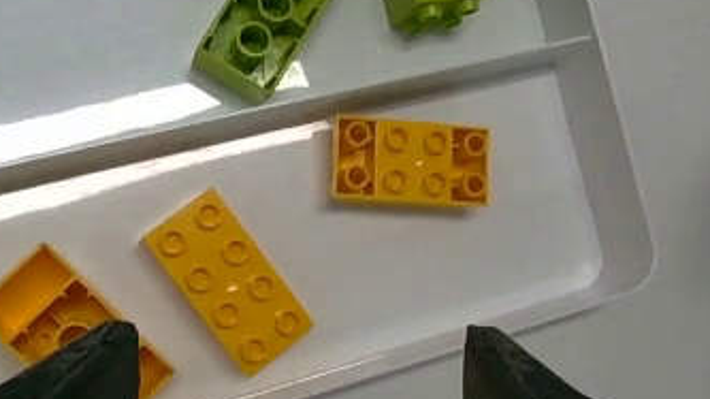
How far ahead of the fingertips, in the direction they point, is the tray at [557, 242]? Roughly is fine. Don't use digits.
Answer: Fifteen centimetres
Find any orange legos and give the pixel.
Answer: [227, 280]
